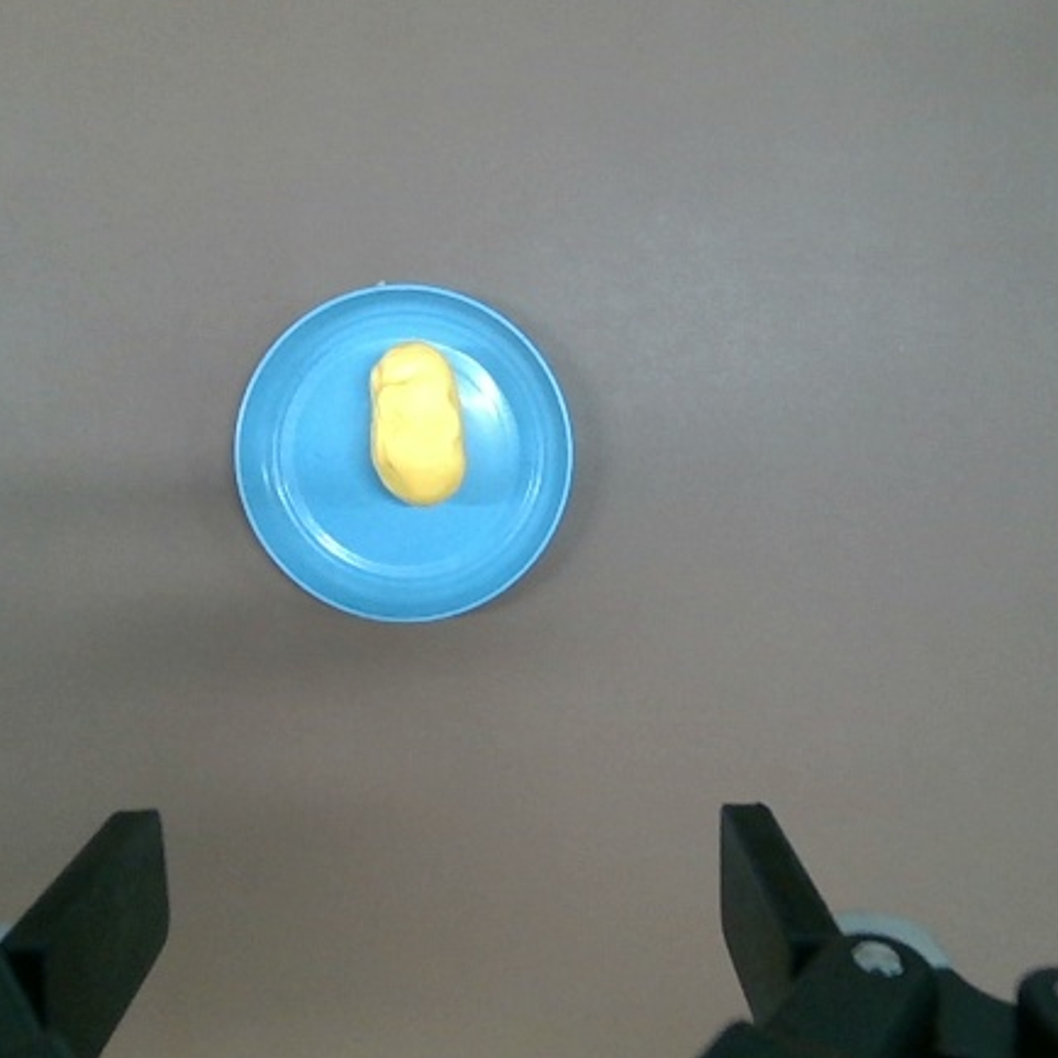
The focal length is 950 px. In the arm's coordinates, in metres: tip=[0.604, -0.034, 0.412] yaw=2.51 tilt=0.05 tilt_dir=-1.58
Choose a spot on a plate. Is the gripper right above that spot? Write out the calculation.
Plate: at (515, 515)
Going straight down, the gripper lands at: (500, 524)
Offset right in the image ~ 0.009 m
Offset up in the image ~ 0.005 m
Image right, in the arm's axes = (cos(yaw), sin(yaw)) = (cos(2.51), sin(2.51)) = (-0.807, 0.590)
Image up, in the arm's axes = (-sin(yaw), cos(yaw)) = (-0.590, -0.807)
Move = offset right * image right + offset up * image up = 0.009 * (-0.807, 0.590) + 0.005 * (-0.590, -0.807) = (-0.010, 0.001) m
Target = tip + move = (0.604, -0.034) + (-0.010, 0.001) = (0.594, -0.033) m
Length of the move = sqrt((-0.010)**2 + 0.001**2) = 0.010 m
Lined up (within 0.02 m)? 0.010 < 0.02, so yes
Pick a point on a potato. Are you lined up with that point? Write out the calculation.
Potato: at (420, 425)
Going straight down, the gripper lands at: (500, 524)
Offset right in the image ~ -0.042 m
Offset up in the image ~ 0.061 m
Image right, in the arm's axes = (cos(yaw), sin(yaw)) = (cos(2.51), sin(2.51)) = (-0.807, 0.590)
Image up, in the arm's axes = (-sin(yaw), cos(yaw)) = (-0.590, -0.807)
Move = offset right * image right + offset up * image up = -0.042 * (-0.807, 0.590) + 0.061 * (-0.590, -0.807) = (-0.002, -0.074) m
Target = tip + move = (0.604, -0.034) + (-0.002, -0.074) = (0.602, -0.108) m
Length of the move = sqrt((-0.002)**2 + (-0.074)**2) = 0.074 m
Lined up (within 0.02 m)? 0.074 >= 0.02, so no
